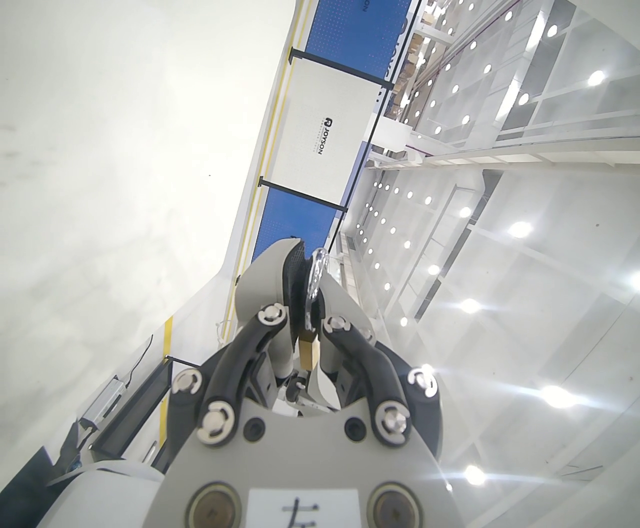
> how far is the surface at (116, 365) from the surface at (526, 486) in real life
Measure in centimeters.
The surface at (526, 486) and the surface at (116, 365) sit about 764.3 cm from each other.
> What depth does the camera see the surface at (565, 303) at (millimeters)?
The distance between the lens and the surface at (565, 303) is 4552 mm.
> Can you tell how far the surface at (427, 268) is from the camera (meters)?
In this image, the depth of the surface at (427, 268) is roughly 8.192 m.
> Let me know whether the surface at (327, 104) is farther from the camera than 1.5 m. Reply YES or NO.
YES.
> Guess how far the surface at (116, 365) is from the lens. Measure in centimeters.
The camera sees the surface at (116, 365) at a depth of 31.2 cm.
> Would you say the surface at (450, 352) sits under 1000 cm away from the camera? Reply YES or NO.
YES.
